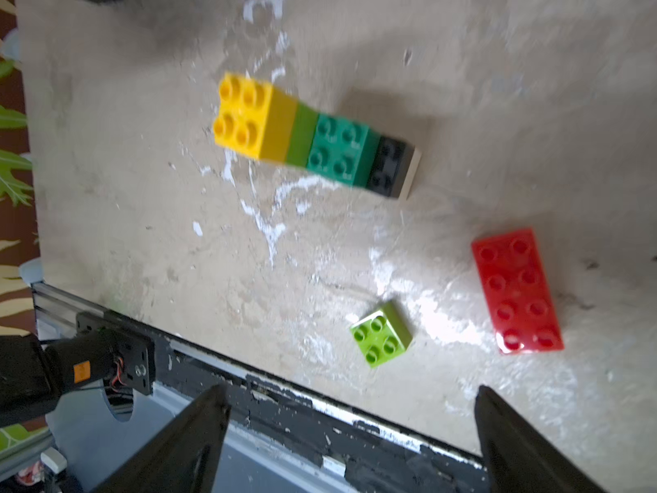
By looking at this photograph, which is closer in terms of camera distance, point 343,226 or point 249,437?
point 343,226

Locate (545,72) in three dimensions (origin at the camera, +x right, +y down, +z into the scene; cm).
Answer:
(12.2, -9.1, 14.8)

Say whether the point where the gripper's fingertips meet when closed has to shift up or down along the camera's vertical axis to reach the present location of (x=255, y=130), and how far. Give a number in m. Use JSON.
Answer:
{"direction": "up", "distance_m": 0.101}

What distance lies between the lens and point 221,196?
28.9 cm

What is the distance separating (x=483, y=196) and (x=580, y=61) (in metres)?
0.079

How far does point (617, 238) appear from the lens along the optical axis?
0.456ft

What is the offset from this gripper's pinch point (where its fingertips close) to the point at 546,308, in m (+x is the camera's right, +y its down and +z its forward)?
(0.109, -0.020, 0.045)

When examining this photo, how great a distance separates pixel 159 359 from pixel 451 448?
1.171 ft

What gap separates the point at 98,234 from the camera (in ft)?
1.403

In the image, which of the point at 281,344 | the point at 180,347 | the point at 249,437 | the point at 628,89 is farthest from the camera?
the point at 180,347

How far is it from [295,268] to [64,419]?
0.621 metres

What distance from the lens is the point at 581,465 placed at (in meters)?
0.157

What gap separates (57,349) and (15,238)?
337 mm

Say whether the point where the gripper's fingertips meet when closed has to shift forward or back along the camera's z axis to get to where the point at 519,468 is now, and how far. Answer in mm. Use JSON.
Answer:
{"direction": "back", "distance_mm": 25}

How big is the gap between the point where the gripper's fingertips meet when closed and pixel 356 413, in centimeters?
16.3

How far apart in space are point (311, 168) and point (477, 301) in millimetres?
133

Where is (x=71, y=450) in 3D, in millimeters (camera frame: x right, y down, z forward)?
(-477, 354, 549)

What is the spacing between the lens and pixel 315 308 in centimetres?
24.4

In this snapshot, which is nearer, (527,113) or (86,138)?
(527,113)

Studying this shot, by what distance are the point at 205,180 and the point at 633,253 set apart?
13.34 inches

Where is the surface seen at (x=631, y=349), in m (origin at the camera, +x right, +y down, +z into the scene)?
(0.165, 0.052, 0.141)

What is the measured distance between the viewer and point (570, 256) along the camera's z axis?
150 mm

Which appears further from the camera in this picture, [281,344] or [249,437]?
[249,437]

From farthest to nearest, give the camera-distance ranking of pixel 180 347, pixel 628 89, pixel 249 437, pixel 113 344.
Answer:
pixel 113 344 → pixel 180 347 → pixel 249 437 → pixel 628 89

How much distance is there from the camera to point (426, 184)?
0.186 metres

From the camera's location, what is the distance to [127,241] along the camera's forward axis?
0.390m

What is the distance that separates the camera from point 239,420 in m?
0.308
